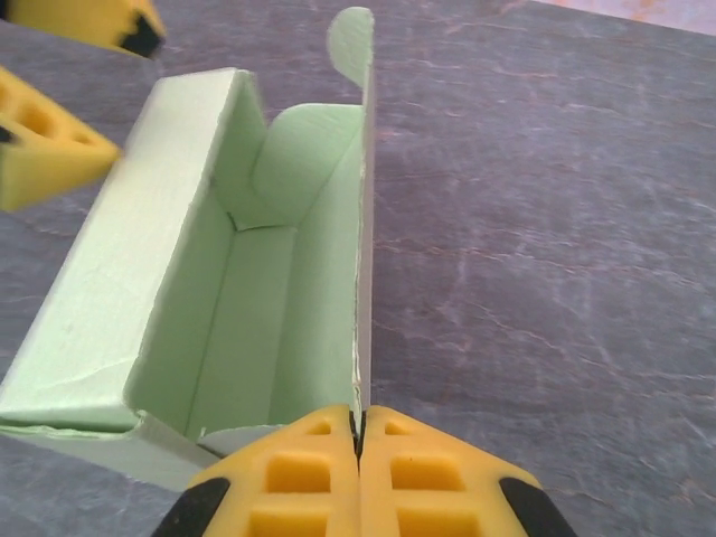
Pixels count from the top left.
| additional distance the surface at (493, 26) beyond the surface at (74, 222) | 0.122 m |
| the surface at (666, 425) z-depth | 0.201 m |
| the surface at (448, 439)-to-surface at (200, 190) depth gap | 0.065 m |
| the surface at (553, 493) depth (from camera) | 0.187 m |
